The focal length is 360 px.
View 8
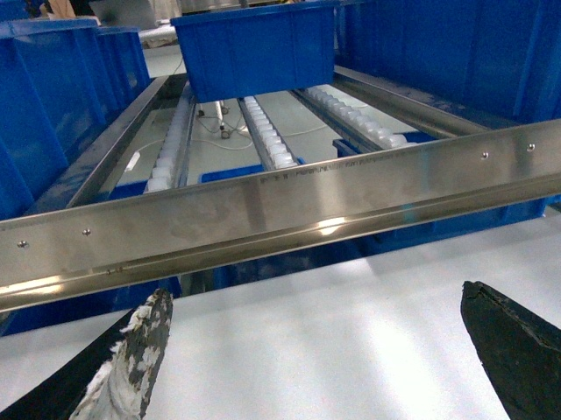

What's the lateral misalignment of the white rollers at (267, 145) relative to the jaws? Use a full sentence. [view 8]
Centering the tool tip on the white rollers at (267, 145) calls for a sideways translation of 3.5 centimetres left.
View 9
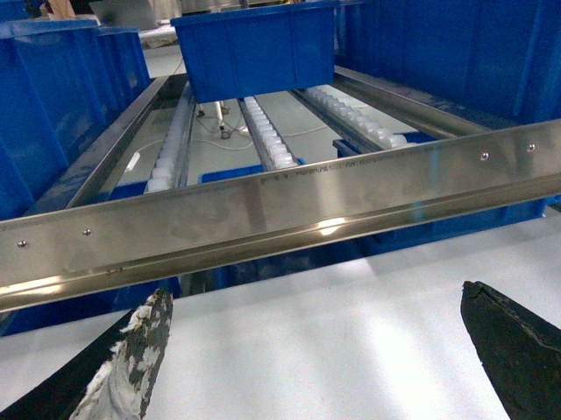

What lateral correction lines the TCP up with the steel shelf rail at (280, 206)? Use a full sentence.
The off-center distance of the steel shelf rail at (280, 206) from the gripper centerline is 1.5 centimetres left.
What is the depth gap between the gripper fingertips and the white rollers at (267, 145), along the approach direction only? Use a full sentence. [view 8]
The white rollers at (267, 145) lies ahead of the gripper tips, along the gripper axis, by 40.1 centimetres.
